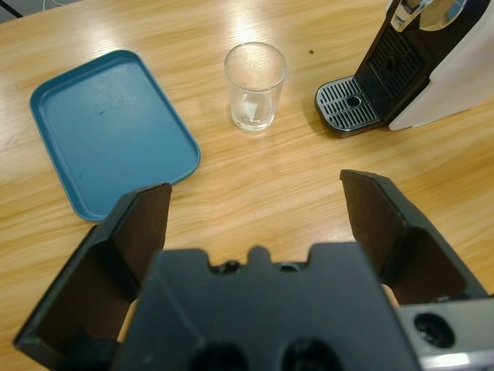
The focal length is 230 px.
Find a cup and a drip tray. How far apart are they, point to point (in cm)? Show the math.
Cup: pixel (255, 65), depth ≈ 29.7 cm
Drip tray: pixel (345, 108), depth ≈ 32.2 cm
Offset across the image ≈ 13.5 cm
Depth offset = 32.2 - 29.7 = 2.5 cm
Total distance = √(offset across the image² + depth offset²) = √(13.5² + 2.5²) = 13.7 cm
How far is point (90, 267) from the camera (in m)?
0.070
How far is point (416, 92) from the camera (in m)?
0.266
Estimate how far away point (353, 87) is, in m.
0.331
